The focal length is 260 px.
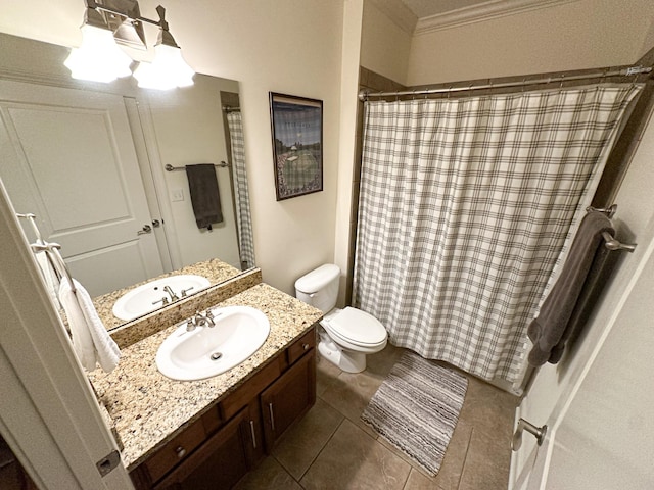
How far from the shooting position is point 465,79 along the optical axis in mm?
1881

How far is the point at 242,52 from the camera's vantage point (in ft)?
3.92

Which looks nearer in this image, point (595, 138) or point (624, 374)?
point (624, 374)

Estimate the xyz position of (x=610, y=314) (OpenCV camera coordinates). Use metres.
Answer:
(0.79, 0.19, 0.72)

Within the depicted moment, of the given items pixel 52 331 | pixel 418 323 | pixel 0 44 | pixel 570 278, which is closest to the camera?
pixel 52 331

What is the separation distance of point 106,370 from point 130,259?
45 centimetres

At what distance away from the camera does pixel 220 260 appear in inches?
54.4

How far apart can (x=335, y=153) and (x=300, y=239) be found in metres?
0.68

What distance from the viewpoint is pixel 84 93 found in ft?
2.81

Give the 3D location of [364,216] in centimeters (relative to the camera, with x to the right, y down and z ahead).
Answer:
(28, -21, 199)

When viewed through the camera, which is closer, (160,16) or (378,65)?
(160,16)

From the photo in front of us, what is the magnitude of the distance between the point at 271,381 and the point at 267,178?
3.40 ft

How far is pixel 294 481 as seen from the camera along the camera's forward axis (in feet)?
4.25

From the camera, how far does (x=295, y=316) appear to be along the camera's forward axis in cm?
129

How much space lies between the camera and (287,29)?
1334 mm

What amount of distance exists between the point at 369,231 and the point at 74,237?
1.61m

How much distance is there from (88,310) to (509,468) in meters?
2.01

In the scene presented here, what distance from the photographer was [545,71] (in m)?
1.63

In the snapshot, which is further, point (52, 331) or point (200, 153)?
point (200, 153)

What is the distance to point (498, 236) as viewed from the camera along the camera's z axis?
1.46 metres

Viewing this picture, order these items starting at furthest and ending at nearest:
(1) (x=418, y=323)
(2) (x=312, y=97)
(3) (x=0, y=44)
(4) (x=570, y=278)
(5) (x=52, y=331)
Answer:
(1) (x=418, y=323) → (2) (x=312, y=97) → (4) (x=570, y=278) → (3) (x=0, y=44) → (5) (x=52, y=331)

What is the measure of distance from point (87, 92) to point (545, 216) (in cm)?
198

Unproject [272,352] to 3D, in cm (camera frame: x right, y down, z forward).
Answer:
(-23, 45, 108)
